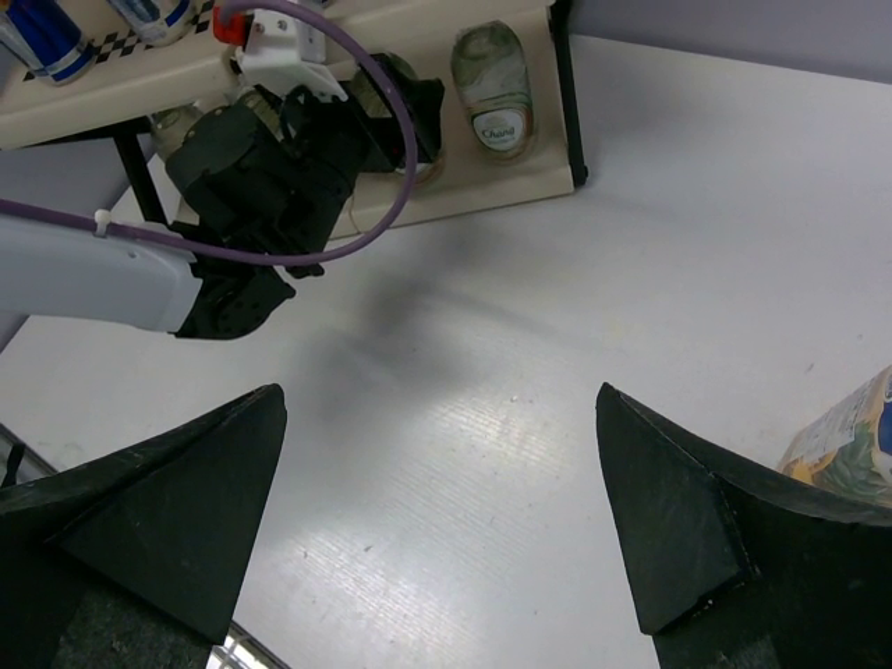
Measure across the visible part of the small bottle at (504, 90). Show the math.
True size: about 5.8 cm
Endpoints: (463, 101), (528, 85)
Size in the image = sqrt((528 - 463)^2 + (101 - 85)^2) = 67 px
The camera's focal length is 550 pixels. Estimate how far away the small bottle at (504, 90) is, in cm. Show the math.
Depth = focal length * true size / size in the image = 550 * 5.8 / 67 = 47.6 cm
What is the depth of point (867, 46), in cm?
49.4
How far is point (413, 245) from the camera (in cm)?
57.0
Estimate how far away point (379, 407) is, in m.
0.508
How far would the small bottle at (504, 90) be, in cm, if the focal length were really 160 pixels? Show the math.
Depth = focal length * true size / size in the image = 160 * 5.8 / 67 = 13.9 cm
